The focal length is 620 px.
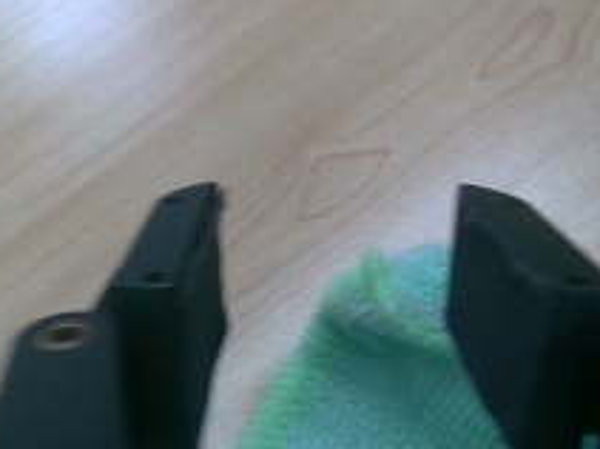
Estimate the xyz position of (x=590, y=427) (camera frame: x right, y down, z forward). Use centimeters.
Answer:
(3.8, 2.7, 7.9)

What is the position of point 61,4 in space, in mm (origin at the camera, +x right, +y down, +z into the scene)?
(-81, -75, 211)

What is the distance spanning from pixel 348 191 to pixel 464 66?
2.17 inches

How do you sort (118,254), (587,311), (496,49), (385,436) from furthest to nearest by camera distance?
(496,49) > (118,254) > (385,436) > (587,311)

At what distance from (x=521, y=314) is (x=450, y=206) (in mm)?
84

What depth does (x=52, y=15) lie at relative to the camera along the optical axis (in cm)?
20.9

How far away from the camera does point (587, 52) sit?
18.3 cm

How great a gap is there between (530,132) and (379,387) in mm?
84

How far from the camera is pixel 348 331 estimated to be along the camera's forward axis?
14.6 cm

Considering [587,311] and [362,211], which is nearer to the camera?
[587,311]

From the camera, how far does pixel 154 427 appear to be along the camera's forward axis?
0.082 m

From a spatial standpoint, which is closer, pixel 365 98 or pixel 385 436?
pixel 385 436

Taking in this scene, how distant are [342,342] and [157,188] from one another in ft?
0.222

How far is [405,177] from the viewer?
0.167 meters

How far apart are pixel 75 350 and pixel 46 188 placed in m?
0.115

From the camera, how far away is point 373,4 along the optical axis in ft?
0.654

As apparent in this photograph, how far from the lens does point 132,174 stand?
0.574 feet

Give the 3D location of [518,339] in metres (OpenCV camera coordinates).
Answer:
(0.029, 0.015, 0.081)

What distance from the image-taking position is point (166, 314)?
79mm

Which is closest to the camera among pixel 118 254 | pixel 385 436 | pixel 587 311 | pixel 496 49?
pixel 587 311

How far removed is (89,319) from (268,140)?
0.106m

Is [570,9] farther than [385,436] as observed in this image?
Yes

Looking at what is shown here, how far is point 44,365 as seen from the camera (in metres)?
0.070
